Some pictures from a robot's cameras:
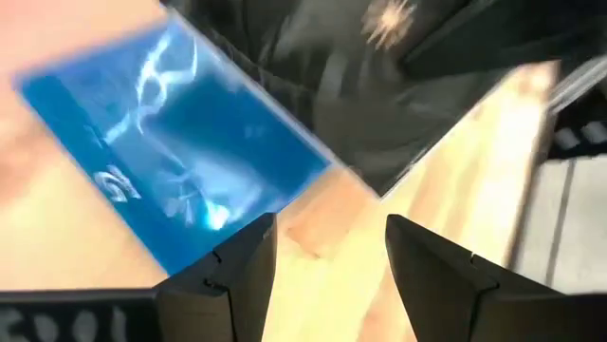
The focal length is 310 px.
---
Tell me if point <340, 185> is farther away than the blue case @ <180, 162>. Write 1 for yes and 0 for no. 1
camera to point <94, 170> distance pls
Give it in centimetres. Estimated at 18.3 cm.
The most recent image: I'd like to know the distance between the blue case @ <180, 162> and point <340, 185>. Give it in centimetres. My estimate is 13.0 cm.
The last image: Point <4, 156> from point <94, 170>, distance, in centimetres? Looks like 4.1 cm.
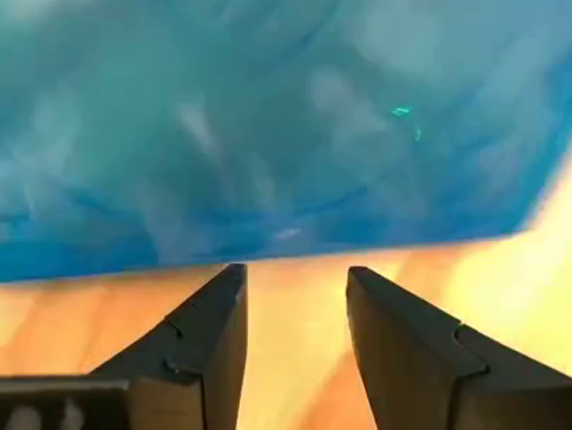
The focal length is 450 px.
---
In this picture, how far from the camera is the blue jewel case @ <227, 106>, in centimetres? 16.3 cm or so.
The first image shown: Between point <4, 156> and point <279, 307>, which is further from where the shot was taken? Point <279, 307> is further.
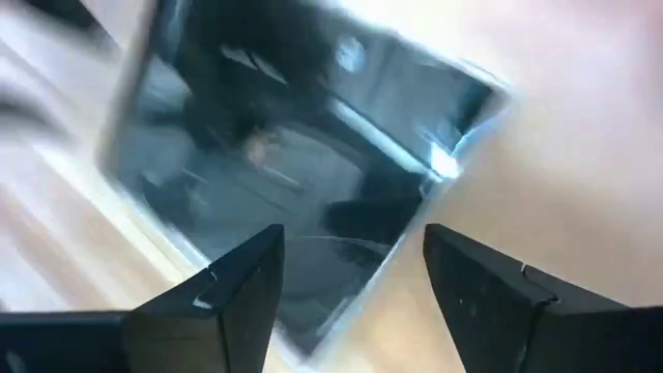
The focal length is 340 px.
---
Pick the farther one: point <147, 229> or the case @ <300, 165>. Point <147, 229> sits farther back.
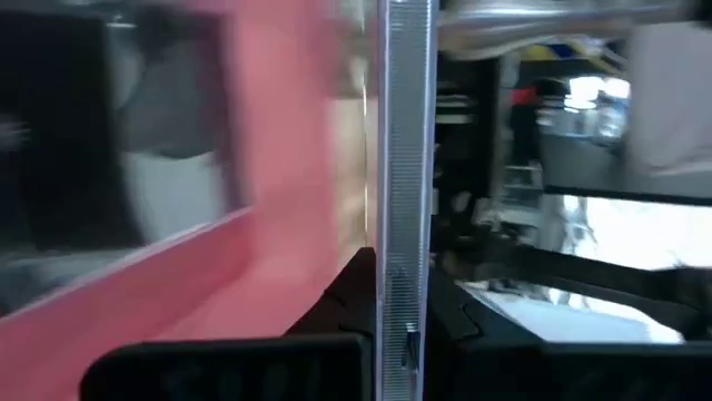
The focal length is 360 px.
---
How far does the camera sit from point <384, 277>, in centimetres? Around 6.9 cm.
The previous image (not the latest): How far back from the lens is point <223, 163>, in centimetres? About 14.9 cm.
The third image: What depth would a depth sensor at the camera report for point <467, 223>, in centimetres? The depth is 11.2 cm.
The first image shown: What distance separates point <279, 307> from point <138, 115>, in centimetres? Estimated: 16.6 cm.
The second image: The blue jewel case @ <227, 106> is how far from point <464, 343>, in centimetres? I'd say 12.1 cm.
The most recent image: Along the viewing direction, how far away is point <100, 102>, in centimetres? 17.4 cm.
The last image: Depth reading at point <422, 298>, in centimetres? Its depth is about 7.0 cm.
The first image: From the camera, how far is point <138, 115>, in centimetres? Depth: 19.9 cm.
